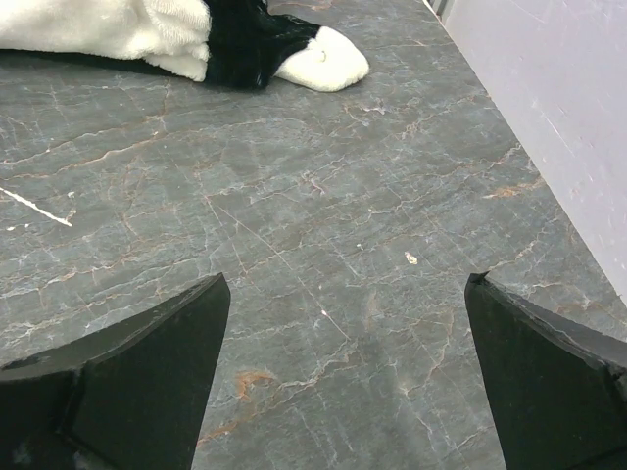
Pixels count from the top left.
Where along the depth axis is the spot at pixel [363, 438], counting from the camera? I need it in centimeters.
Approx. 20.1 cm.
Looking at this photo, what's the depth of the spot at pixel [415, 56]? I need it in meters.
Approx. 0.419 m.
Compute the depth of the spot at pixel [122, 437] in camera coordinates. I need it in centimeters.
Approx. 8.5 cm.
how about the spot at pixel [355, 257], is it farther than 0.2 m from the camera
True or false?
True.
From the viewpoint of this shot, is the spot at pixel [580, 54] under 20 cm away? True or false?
False.
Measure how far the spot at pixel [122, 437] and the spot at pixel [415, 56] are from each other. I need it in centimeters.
Approx. 42.4 cm.
